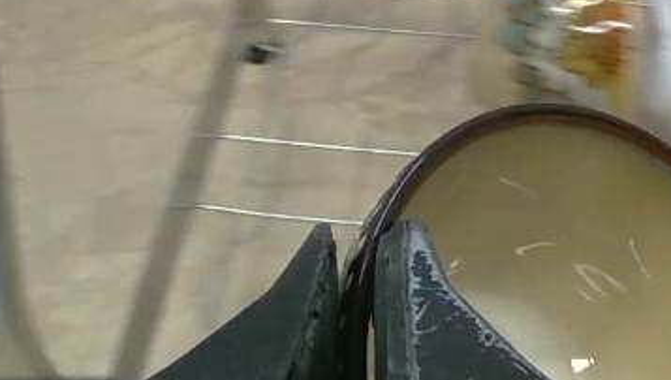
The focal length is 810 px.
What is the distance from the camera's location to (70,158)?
1.491 feet

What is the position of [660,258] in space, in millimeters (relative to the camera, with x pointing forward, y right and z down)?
(175, 72, 15)

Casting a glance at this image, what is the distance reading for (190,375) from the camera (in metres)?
0.087

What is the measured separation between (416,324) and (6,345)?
172 millimetres

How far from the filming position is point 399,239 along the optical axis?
0.132 meters

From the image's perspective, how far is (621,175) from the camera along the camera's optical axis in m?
0.175

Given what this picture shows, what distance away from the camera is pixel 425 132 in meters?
0.446

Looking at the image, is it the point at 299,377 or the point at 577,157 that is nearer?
the point at 299,377

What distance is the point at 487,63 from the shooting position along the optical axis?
0.330m

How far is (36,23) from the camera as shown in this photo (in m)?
0.525

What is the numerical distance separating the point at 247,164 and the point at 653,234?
11.52 inches

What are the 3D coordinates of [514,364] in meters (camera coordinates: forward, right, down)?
(0.087, 0.019, 0.018)

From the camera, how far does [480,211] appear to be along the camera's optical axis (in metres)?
0.164

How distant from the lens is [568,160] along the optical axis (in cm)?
17.3

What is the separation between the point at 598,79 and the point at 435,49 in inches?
7.50

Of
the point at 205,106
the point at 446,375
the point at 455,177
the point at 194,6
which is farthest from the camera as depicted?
the point at 194,6

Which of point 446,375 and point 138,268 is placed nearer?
point 446,375

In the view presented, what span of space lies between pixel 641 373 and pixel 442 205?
0.187ft

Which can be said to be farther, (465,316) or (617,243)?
(617,243)

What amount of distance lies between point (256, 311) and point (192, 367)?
0.72 inches

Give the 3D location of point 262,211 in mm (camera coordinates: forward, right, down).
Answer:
(422, -36, 10)

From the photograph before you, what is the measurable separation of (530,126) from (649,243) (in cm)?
3.8

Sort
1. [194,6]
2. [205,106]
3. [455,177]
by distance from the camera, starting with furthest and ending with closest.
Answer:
[194,6] > [205,106] > [455,177]
